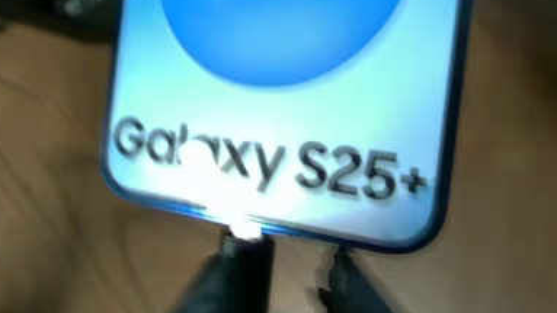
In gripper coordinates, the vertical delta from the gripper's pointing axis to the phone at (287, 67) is 4.4 centimetres up.
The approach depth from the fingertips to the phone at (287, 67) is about 1.2 centimetres.
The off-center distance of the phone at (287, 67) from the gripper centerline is 0.4 centimetres right.
